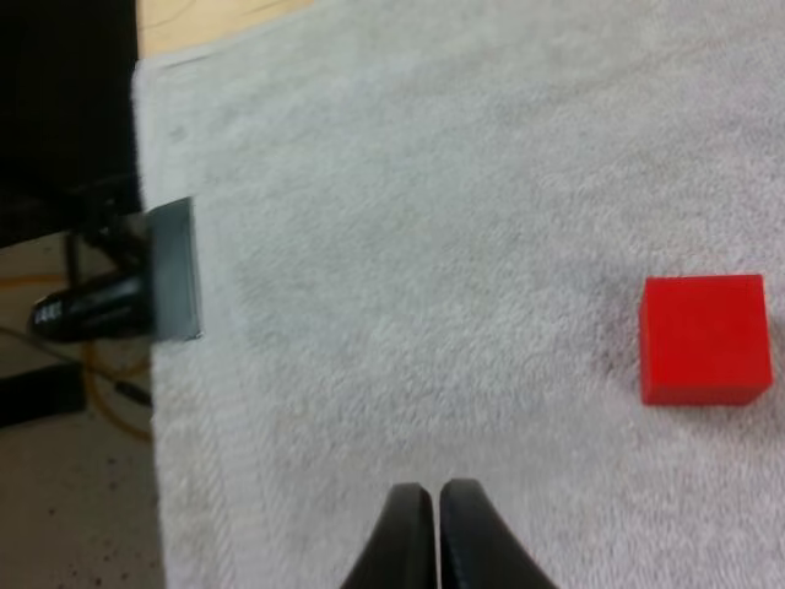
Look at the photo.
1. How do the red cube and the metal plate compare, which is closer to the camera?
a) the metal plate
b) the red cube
b) the red cube
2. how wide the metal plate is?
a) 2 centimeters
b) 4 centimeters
a) 2 centimeters
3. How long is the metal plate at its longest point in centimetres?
7 centimeters
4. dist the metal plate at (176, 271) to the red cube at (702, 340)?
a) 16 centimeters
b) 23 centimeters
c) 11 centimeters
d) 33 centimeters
b) 23 centimeters
